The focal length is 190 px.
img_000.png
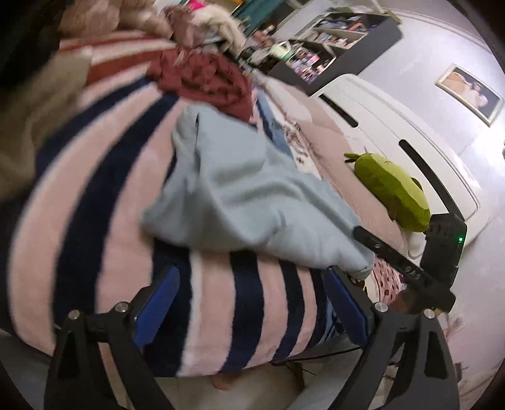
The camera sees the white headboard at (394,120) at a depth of 79.3 cm.
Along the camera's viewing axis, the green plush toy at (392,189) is 51.2 cm out.
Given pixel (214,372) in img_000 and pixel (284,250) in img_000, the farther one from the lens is pixel (284,250) in img_000.
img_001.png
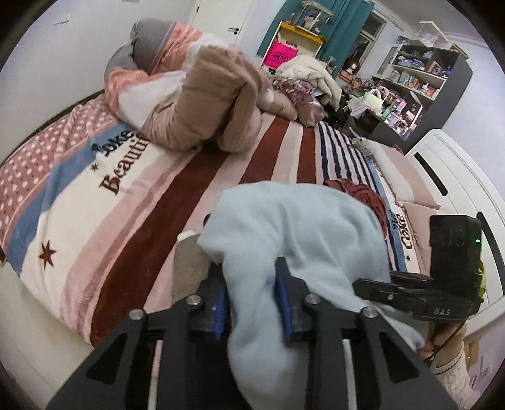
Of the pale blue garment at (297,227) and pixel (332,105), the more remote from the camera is pixel (332,105).
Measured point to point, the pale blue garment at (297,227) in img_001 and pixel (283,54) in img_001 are 276.0 cm apart.
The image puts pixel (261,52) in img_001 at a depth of 208.7 cm.
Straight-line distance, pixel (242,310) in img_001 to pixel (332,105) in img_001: 213.0 cm.
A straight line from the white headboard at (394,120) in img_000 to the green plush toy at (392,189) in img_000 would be 65.7 cm long.
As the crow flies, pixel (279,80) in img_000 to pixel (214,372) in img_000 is 170.8 cm.
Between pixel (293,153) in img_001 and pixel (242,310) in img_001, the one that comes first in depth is pixel (242,310) in img_001.
